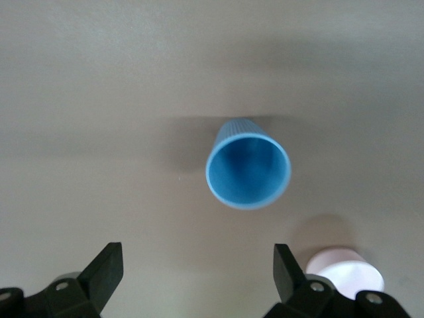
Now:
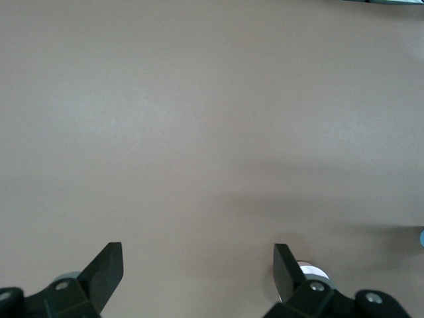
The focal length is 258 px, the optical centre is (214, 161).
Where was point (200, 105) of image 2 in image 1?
[170, 7]
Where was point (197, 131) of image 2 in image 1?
[171, 64]
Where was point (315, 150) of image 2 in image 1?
[386, 87]
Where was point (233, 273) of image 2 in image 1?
[243, 264]
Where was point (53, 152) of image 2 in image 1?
out of view
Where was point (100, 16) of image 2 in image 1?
out of view
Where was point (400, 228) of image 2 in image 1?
out of view
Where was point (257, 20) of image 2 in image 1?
out of view
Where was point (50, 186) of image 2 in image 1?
out of view
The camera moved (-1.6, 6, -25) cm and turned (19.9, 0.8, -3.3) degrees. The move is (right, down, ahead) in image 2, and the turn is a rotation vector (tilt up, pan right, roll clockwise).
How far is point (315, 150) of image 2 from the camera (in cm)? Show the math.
Same point in image 1: (386, 87)
Lens distortion: small
Corrected for the turn = (386, 87) rotated by (-19.9, -0.8, 3.3) degrees = (377, 188)
Disparity in x = 377 - 315 = 62 px
Pixels from centre = 377 - 214 = 163 px
Depth = (focal length × move right - pixels from centre × move ahead) / disparity = (258 × (-1.6) - 163 × (-25)) / 62 = (-412.8 - (-4075)) / 62 = 3662.2 / 62 = 59.1 cm
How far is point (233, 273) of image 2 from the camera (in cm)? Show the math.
Same point in image 1: (243, 264)
Lens distortion: small
Corrected for the turn = (243, 264) rotated by (-19.9, -0.8, 3.3) degrees = (236, 392)
Disparity in y = 392 - 273 = 119 px
Pixels from centre = 392 - 161 = 231 px
Depth = (focal length × move down - pixels from centre × move ahead) / disparity = (258 × 6 - 231 × (-25)) / 119 = (1548 - (-5775)) / 119 = 7323 / 119 = 61.5 cm
